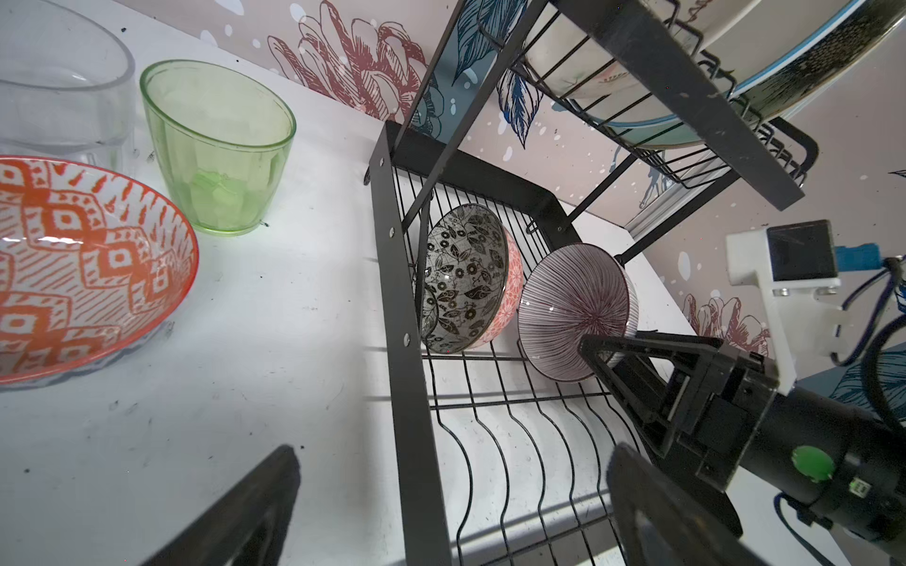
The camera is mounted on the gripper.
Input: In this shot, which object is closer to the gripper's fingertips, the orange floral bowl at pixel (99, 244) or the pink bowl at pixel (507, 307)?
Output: pink bowl
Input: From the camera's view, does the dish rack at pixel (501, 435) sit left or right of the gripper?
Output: right
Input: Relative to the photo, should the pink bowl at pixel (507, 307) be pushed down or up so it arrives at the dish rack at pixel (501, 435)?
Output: down
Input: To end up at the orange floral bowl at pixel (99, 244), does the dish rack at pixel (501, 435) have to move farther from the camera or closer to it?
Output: closer
